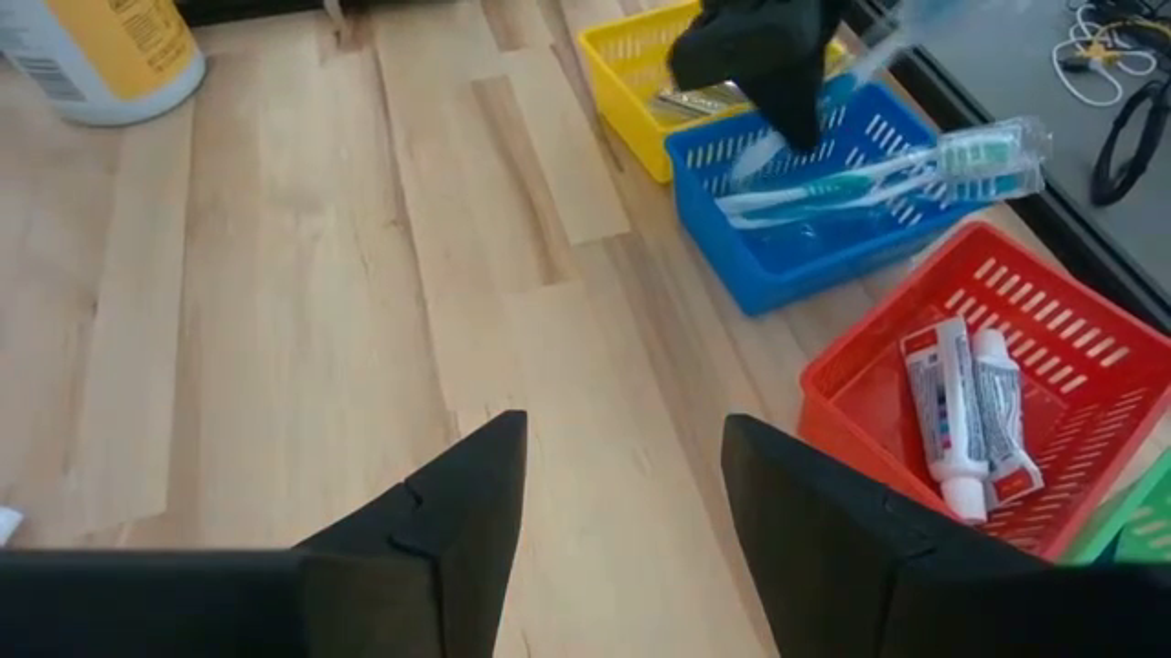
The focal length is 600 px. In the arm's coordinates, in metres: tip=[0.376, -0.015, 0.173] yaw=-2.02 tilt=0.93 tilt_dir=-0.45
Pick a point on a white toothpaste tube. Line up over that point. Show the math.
White toothpaste tube: at (937, 350)
Spot straight below the gripper: (606, 599)
Error right in the image ≈ 0.176 m
Error up in the image ≈ 0.118 m
Image right, in the arm's axes = (cos(yaw), sin(yaw)) = (cos(-2.02), sin(-2.02)) = (-0.434, -0.901)
Image up, in the arm's axes = (-sin(yaw), cos(yaw)) = (0.901, -0.434)
Move = error right × image right + error up × image up = 0.176 × (-0.434, -0.901) + 0.118 × (0.901, -0.434) = (0.030, -0.210) m
Target = tip + move = (0.376, -0.015) + (0.030, -0.210) = (0.406, -0.225) m
Length of the move = √(0.030² + (-0.210)²) = 0.212 m
Lined up before moving (within 0.02 m)? 0.212 ≥ 0.02, so no
